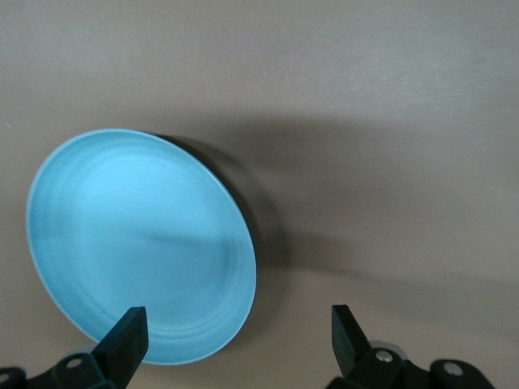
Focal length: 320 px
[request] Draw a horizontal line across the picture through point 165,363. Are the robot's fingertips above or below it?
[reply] above
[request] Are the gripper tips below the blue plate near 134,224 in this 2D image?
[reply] yes
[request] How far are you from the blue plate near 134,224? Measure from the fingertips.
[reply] 142 millimetres
